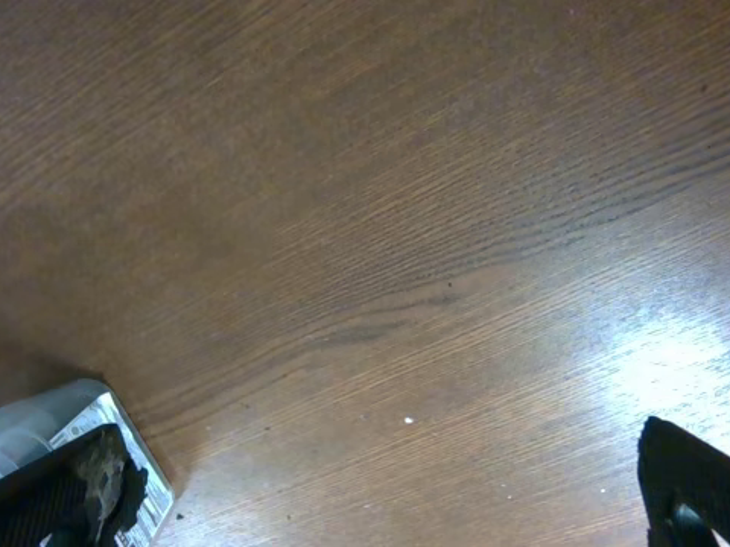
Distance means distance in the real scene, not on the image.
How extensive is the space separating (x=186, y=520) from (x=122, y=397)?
0.103 m

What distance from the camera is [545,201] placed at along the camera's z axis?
0.873 ft

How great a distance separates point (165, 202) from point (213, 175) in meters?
0.034

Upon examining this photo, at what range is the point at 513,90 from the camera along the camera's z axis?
0.252 metres

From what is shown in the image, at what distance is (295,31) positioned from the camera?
25.2 centimetres

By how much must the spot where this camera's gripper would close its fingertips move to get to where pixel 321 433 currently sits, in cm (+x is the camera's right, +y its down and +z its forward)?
(-2.8, 6.9, 22.4)

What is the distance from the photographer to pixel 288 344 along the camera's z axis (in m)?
0.303

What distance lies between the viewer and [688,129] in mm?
250

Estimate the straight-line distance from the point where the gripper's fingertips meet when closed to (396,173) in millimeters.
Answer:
196

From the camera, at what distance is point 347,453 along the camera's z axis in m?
0.322

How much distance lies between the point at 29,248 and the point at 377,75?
0.234 m

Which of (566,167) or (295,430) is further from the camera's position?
(295,430)

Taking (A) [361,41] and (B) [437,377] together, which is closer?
(A) [361,41]

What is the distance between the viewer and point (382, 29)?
0.249m

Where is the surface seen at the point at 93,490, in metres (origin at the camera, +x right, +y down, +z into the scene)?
(-0.044, 0.035, 0.079)

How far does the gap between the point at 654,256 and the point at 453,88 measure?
5.63 inches

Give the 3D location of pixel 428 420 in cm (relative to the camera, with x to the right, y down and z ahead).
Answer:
(4.0, 9.2, 31.0)

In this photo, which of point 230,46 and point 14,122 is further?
point 14,122

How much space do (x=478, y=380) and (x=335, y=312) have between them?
0.096 m

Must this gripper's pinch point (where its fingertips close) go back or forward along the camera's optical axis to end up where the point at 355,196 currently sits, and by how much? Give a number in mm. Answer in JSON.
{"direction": "forward", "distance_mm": 179}

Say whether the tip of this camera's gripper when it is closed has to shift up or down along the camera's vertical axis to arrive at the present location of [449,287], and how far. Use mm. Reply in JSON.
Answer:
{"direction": "up", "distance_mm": 26}

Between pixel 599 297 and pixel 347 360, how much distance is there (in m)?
0.151

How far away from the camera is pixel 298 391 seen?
31.2 centimetres

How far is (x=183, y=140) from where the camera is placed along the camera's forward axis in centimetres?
27.3

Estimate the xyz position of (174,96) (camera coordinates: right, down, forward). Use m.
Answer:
(-0.104, -0.096, 0.267)
